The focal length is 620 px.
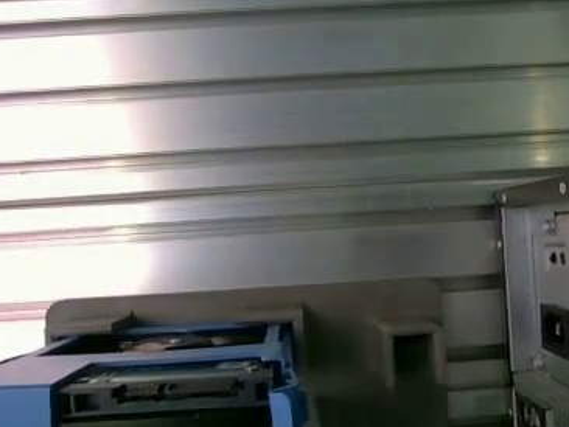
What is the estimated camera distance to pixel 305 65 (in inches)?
13.85

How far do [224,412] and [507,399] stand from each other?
21.7cm

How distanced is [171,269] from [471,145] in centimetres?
18.5

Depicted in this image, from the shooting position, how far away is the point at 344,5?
0.353 m

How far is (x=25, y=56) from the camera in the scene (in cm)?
35.2

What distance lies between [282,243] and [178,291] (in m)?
0.064

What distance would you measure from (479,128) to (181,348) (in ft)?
0.682

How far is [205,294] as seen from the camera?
0.345 meters

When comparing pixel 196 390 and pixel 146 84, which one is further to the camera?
pixel 146 84

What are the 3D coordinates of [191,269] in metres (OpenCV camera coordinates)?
(-0.052, 0.031, 0.347)

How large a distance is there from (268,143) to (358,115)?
2.12 inches

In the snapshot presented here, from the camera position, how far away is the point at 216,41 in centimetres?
35.2

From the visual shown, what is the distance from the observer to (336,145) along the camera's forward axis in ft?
1.148

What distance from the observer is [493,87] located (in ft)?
1.153

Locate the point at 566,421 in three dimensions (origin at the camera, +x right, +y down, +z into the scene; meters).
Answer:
(0.126, 0.093, 0.269)

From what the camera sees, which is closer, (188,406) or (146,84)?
(188,406)

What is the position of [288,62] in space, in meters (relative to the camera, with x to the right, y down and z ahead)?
(0.002, -0.086, 0.352)

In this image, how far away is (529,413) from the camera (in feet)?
1.023

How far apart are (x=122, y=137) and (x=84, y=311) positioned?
0.100 m

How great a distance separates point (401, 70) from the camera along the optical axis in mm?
352

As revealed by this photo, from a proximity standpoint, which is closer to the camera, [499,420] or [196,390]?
[196,390]
